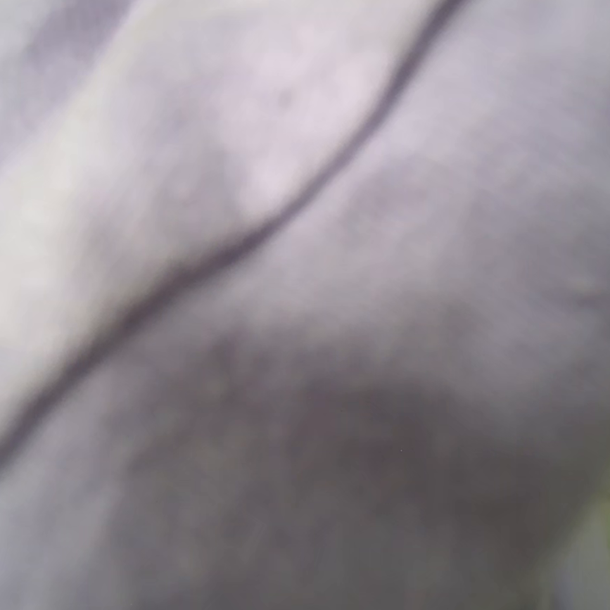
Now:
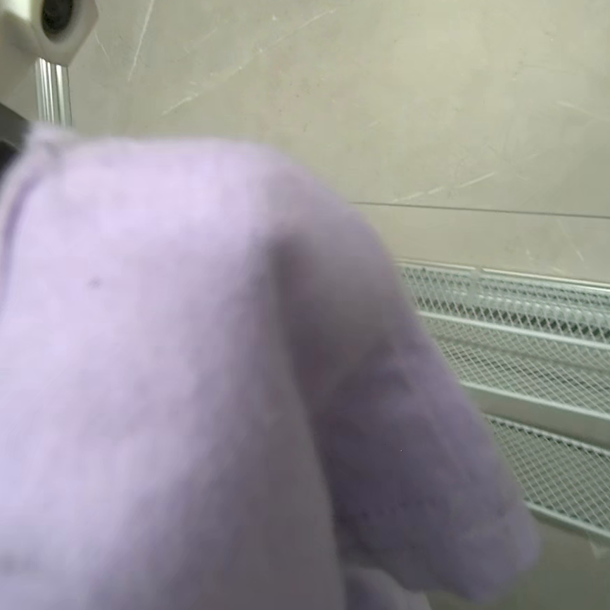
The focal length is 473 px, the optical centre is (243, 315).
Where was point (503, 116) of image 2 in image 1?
out of view
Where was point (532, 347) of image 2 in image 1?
out of view
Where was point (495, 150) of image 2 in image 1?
out of view
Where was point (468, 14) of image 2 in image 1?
out of view
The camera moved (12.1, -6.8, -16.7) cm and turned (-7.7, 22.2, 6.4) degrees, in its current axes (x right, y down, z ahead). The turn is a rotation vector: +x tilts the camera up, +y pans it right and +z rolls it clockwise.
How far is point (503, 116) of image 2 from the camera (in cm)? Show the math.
Same point in image 1: out of view, so can't triangulate
Depth by eye ≈ 39.3 cm
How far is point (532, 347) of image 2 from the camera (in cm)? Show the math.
Same point in image 1: out of view, so can't triangulate
Depth by eye ≈ 41.0 cm
